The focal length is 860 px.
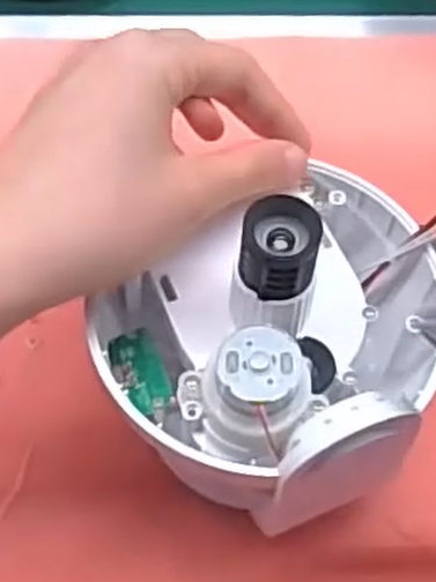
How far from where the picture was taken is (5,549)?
1.036 feet

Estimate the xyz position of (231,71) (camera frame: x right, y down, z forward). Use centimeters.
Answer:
(0.5, -7.4, 28.5)

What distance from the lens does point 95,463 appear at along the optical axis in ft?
1.089

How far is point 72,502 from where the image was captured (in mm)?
324

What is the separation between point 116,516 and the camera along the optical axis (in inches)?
12.61

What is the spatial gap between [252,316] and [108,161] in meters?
0.071

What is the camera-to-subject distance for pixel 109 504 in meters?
0.323

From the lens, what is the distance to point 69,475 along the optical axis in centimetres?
33.0

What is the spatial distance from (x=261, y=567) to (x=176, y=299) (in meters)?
0.100

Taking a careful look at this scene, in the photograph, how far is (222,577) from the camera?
31.1cm

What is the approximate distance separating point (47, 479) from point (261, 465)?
0.352 feet

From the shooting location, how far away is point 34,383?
350 mm

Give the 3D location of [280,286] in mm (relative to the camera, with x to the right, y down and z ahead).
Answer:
(19, -1, 259)

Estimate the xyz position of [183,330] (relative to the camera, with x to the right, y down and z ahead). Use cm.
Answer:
(-1.1, 1.2, 28.5)

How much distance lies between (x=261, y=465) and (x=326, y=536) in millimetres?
78

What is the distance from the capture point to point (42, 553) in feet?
1.034

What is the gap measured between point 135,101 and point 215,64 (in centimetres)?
3.8

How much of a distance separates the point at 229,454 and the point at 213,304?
0.177 feet
